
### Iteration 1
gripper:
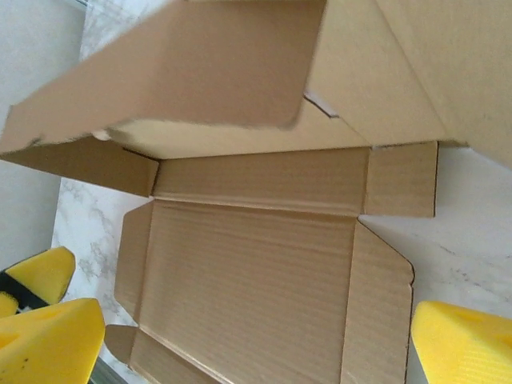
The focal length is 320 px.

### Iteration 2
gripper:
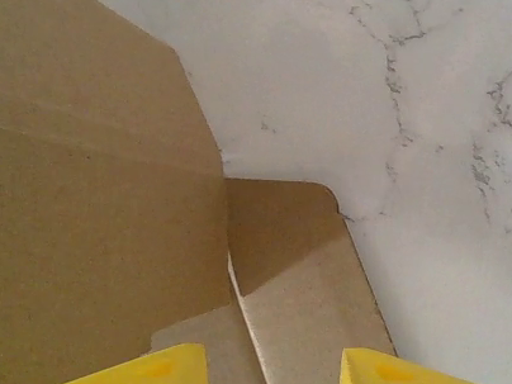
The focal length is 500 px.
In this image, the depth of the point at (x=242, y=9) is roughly 18.8 cm.
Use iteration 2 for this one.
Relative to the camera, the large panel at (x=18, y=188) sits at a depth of 9.9 cm.
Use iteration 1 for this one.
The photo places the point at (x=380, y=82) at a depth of 14.3 cm.
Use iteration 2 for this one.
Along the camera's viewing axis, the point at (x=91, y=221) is 11.7 cm out.
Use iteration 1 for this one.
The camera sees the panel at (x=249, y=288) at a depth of 27.5 cm.
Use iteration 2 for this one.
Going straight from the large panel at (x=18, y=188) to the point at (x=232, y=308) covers 10.1 cm.
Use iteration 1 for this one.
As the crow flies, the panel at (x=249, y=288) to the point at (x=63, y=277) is 19.1 cm.
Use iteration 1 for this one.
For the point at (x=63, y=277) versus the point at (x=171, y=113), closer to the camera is the point at (x=171, y=113).
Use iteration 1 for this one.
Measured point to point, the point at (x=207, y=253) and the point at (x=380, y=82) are 23.2 cm apart.
